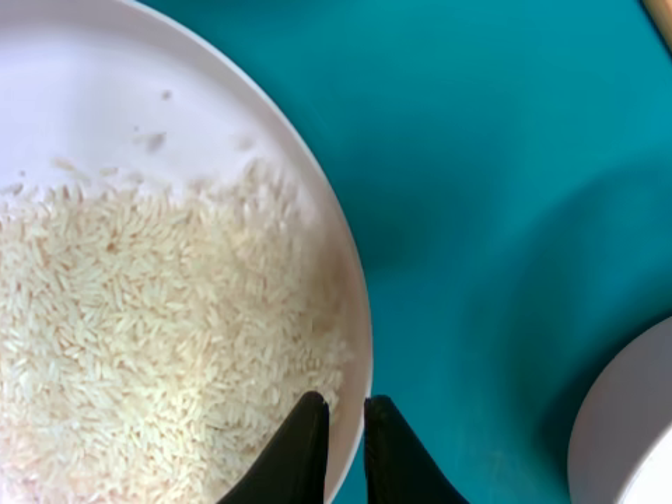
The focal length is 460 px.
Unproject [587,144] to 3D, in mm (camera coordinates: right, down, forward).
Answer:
(67, -29, 119)

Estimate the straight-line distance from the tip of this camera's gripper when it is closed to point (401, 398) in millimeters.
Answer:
49

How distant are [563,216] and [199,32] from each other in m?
0.11

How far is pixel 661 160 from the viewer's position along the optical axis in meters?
0.12

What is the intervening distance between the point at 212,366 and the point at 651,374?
11.6cm

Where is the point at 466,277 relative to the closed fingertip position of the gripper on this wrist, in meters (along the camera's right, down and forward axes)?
(0.036, -0.027, 0.035)

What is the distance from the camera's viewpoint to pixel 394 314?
135 mm

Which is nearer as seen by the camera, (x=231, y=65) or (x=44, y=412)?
(x=231, y=65)

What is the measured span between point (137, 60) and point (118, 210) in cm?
4.1

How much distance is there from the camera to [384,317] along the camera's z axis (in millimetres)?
136

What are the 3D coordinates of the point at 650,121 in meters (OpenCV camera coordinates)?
(0.083, -0.034, 0.116)

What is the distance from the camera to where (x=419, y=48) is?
0.396 feet

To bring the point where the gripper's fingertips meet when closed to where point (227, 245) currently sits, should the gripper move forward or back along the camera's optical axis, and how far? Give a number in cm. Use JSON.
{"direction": "forward", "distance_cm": 3.4}

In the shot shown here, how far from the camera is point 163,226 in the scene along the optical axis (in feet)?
0.42

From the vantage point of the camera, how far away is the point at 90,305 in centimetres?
13.7

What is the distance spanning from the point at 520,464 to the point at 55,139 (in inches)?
6.64

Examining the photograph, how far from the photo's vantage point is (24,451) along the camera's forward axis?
0.15 m

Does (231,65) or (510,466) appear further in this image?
(510,466)

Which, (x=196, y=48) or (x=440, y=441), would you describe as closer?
(x=196, y=48)

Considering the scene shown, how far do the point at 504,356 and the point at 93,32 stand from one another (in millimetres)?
144

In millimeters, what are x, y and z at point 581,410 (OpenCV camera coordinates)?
(70, 45, 126)

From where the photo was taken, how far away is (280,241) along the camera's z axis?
128 millimetres

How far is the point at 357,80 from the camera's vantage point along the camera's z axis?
0.408 feet

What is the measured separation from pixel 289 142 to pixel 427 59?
0.142 ft

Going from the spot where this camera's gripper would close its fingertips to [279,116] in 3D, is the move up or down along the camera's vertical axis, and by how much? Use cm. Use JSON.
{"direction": "up", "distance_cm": 6.9}
